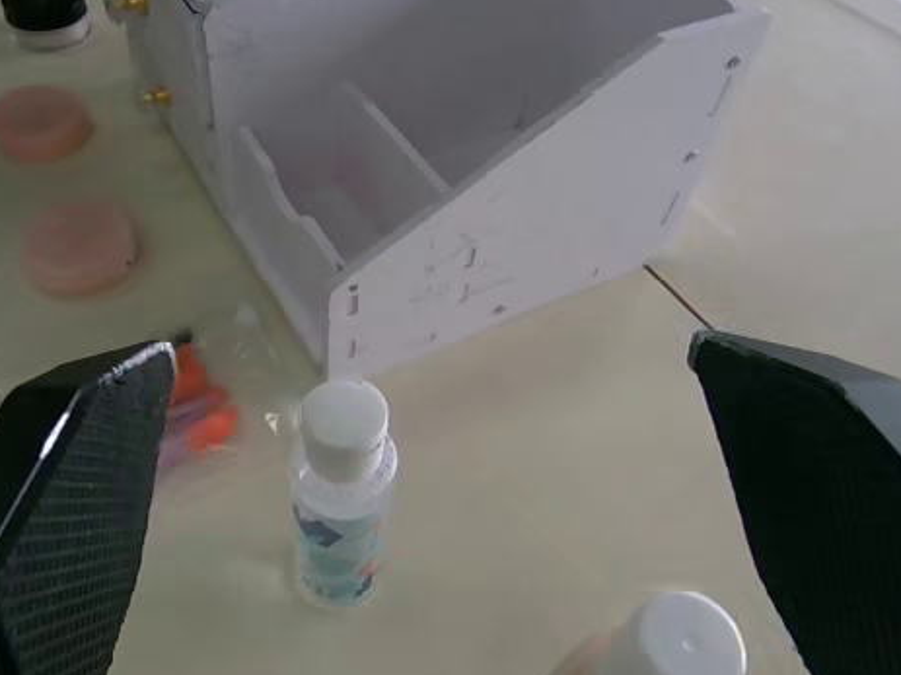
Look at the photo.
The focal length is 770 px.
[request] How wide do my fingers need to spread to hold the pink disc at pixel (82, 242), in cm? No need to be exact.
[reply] around 5 cm
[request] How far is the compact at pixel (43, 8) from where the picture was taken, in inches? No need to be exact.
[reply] around 19 in
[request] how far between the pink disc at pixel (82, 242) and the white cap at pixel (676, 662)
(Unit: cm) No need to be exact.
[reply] around 31 cm
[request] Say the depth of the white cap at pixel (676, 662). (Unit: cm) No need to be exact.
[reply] around 16 cm
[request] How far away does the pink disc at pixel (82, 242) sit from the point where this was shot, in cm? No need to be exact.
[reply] around 37 cm
